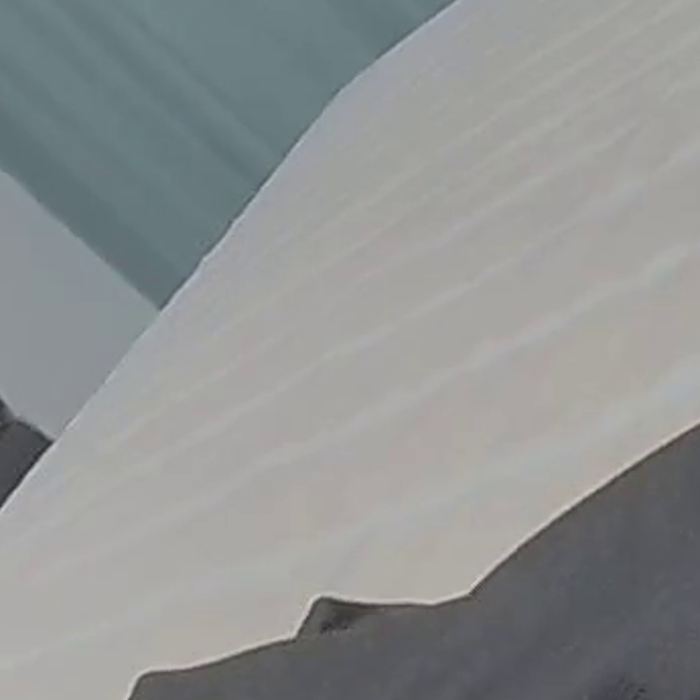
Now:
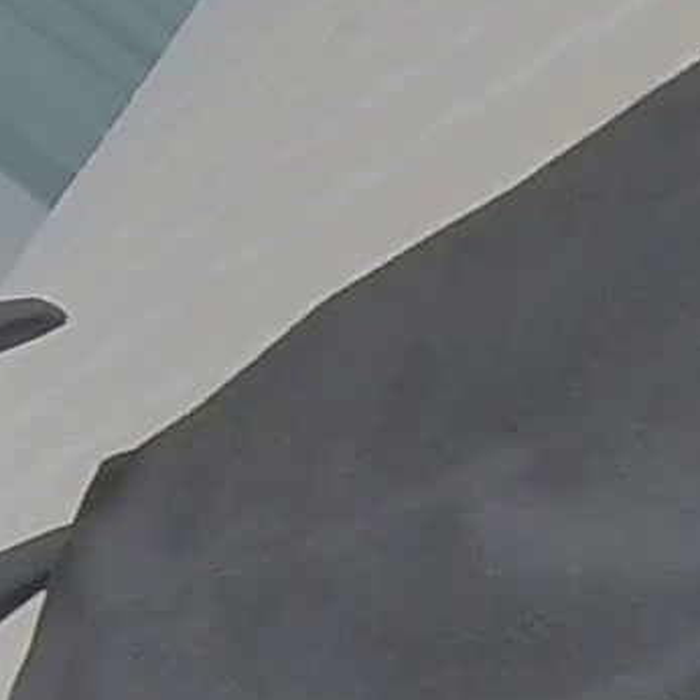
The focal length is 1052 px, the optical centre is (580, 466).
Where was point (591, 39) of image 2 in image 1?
[610, 305]
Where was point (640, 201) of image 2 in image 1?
[580, 573]
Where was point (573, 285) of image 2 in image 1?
[513, 644]
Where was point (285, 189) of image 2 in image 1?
[331, 392]
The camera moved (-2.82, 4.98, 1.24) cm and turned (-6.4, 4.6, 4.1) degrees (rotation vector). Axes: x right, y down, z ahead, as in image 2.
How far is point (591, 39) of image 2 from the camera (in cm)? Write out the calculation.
Same point in image 1: (610, 305)
Lens distortion: too large to triangulate
Estimated depth ≈ 34.7 cm
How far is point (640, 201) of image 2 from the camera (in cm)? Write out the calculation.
Same point in image 1: (580, 573)
Lens distortion: small
Without the rotation = (580, 573) rotated by (6.4, -4.6, -4.1) degrees = (499, 458)
Disparity in y = 458 - 201 = 257 px
Pixels from centre = 458 - 466 = -8 px
Depth = (focal length * move down - pixels from centre * move ahead) / disparity = (1052 * 4.98 - (-8) * 1.24) / 257 = (5238.96 - (-9.92)) / 257 = 5248.88 / 257 = 20.4 cm
